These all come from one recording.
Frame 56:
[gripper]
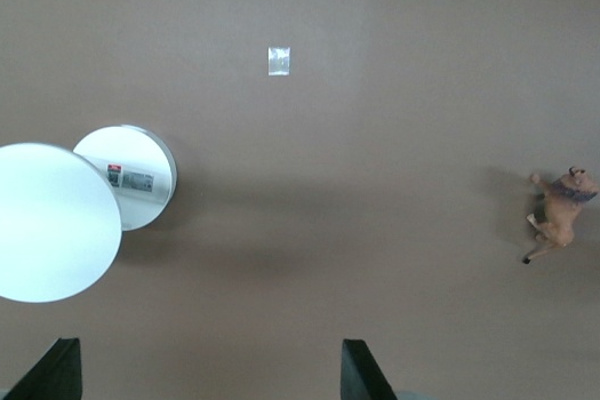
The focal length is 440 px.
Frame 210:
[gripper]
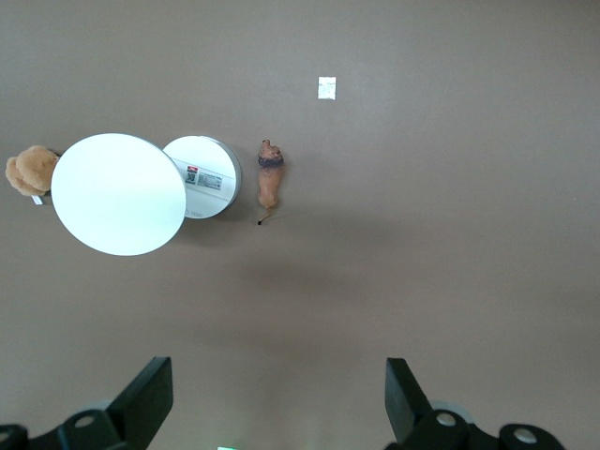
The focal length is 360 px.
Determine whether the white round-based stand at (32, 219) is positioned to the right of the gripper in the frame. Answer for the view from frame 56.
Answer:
No.
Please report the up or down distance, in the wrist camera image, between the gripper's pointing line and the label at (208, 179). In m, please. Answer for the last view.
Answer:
0.102 m up in the tool frame.
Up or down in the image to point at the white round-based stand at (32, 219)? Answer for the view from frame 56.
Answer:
Go up to aim at the white round-based stand at (32, 219).
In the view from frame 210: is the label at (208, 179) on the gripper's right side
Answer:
No.
